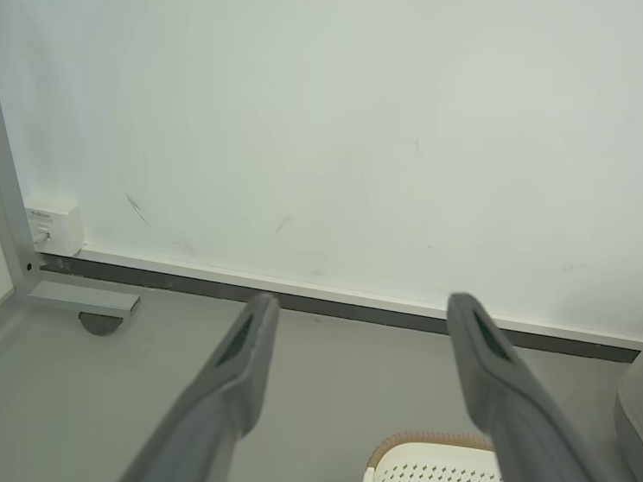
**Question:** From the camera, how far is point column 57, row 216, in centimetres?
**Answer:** 76.7

